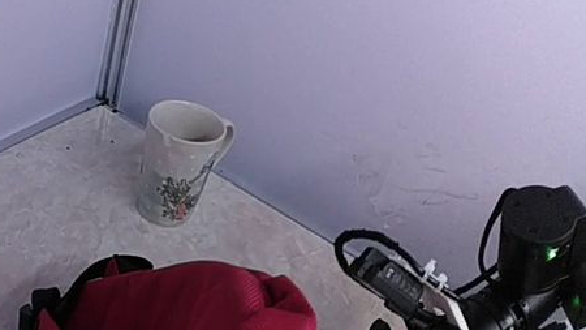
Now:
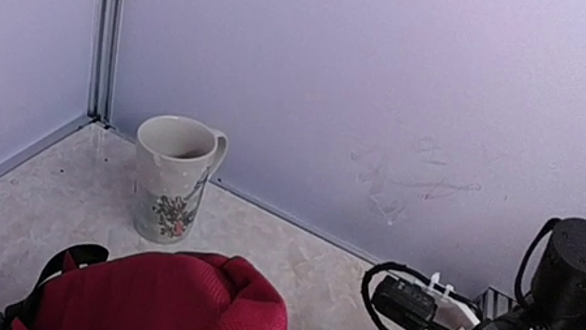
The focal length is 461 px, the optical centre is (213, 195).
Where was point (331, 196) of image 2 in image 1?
[330, 195]
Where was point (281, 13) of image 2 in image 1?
[297, 12]
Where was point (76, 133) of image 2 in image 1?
[83, 114]
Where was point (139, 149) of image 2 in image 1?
[150, 129]
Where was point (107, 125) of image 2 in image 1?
[114, 109]
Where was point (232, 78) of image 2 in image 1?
[243, 72]
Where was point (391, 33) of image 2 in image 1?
[401, 39]
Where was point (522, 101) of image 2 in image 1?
[524, 115]
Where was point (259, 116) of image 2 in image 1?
[266, 112]
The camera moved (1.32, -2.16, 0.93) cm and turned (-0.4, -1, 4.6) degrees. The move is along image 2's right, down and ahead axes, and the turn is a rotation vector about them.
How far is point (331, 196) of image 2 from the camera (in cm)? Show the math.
Same point in image 1: (330, 195)
Lens distortion: small
Corrected for the turn = (330, 195) rotated by (0.4, 1, -4.6) degrees = (338, 182)
Shift in y = 182 - 196 = -14 px
Pixels from centre = 182 - 195 = -13 px
Depth = (focal length × move down - pixels from centre × move ahead) / shift = (461 × (-2.16) - (-13) × 0.93) / (-14) = (-995.76 - (-12.09)) / (-14) = -983.67 / (-14) = 70.3 cm
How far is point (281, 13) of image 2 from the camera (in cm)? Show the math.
Same point in image 1: (297, 12)
Lens distortion: too large to triangulate
Depth ≈ 59.2 cm
